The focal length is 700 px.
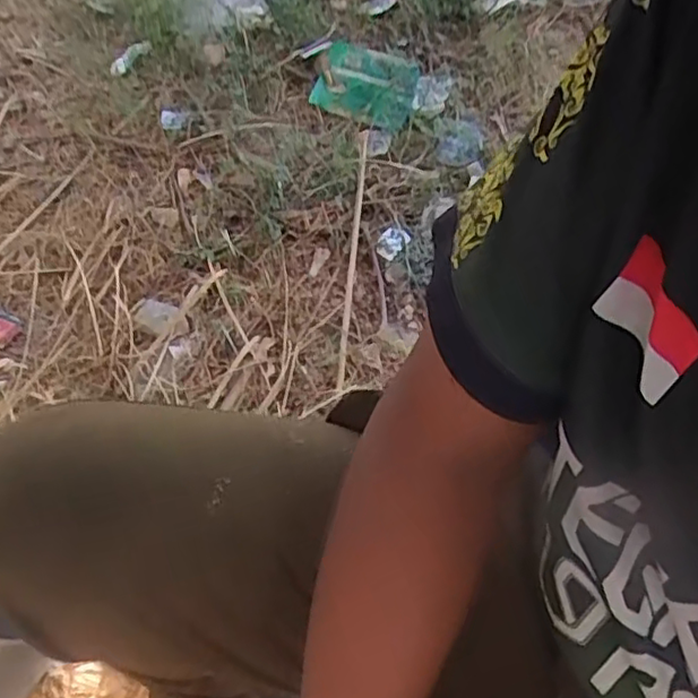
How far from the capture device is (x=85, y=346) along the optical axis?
93.7 cm

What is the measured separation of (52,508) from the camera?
0.352 meters

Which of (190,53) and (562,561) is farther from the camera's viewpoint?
(190,53)

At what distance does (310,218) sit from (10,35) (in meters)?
0.712

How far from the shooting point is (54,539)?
35.0 centimetres

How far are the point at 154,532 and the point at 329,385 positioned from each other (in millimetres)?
515

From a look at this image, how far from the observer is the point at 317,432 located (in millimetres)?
404

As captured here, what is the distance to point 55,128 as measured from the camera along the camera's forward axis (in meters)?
1.124

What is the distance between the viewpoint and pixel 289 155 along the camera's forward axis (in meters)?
1.030

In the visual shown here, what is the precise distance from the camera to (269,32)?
118.0cm

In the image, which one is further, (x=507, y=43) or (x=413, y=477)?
(x=507, y=43)

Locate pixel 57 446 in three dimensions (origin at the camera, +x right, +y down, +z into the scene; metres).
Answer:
(-0.153, 0.051, 0.365)

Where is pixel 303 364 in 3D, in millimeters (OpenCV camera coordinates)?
(-57, 20, 881)

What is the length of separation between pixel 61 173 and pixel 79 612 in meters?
0.905

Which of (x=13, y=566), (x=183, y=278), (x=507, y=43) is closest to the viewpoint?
(x=13, y=566)

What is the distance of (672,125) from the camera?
21.3 cm

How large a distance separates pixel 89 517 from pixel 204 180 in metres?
0.773

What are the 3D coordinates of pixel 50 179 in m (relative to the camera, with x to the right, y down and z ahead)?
(-0.464, -0.263, 1.082)

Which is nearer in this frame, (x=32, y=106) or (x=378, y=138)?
(x=378, y=138)

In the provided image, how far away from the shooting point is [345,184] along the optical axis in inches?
39.22

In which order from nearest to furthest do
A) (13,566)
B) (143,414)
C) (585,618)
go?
(585,618)
(13,566)
(143,414)

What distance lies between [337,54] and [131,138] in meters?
0.353

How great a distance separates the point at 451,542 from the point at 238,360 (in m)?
0.615
